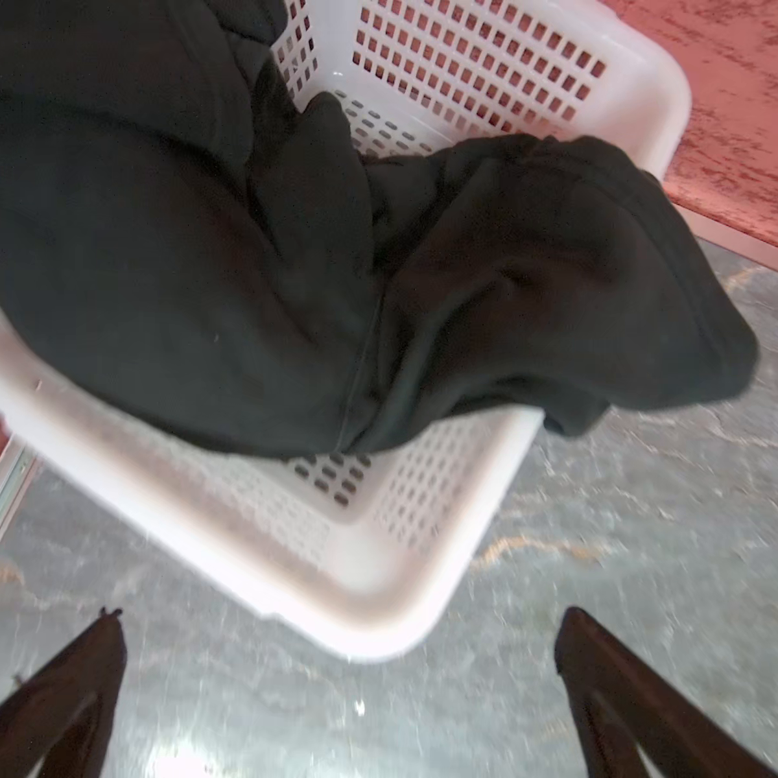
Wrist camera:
Does the black shorts @ column 196, row 270 show up to the left of the hand in the frame? Answer: yes
Should the robot shift its gripper right or left to make more space between the gripper and the white perforated basket @ column 403, row 610? Answer: left
Should the gripper move down or up in the image if it needs to close in on the black shorts @ column 196, row 270? Answer: up
